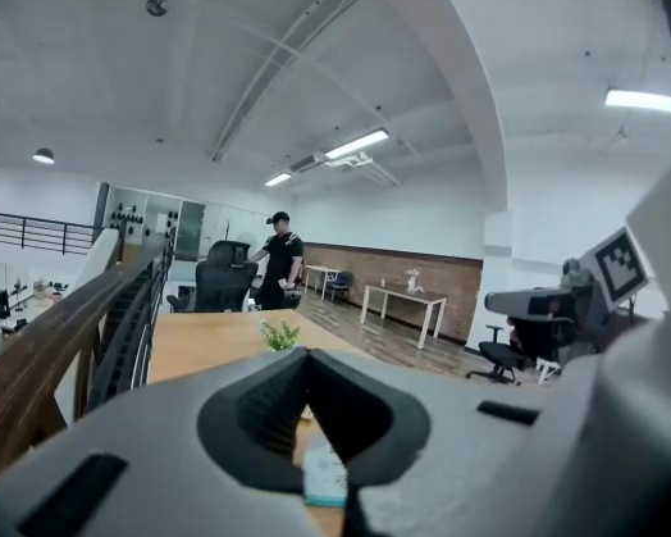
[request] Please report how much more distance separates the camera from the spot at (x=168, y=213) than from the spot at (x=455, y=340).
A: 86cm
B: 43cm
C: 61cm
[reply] A
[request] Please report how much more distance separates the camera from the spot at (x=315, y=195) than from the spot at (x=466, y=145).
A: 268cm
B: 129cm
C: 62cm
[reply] A
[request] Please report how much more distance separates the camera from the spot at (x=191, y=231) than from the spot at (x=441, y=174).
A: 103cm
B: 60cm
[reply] A
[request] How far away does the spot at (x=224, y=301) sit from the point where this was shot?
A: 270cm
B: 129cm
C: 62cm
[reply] B
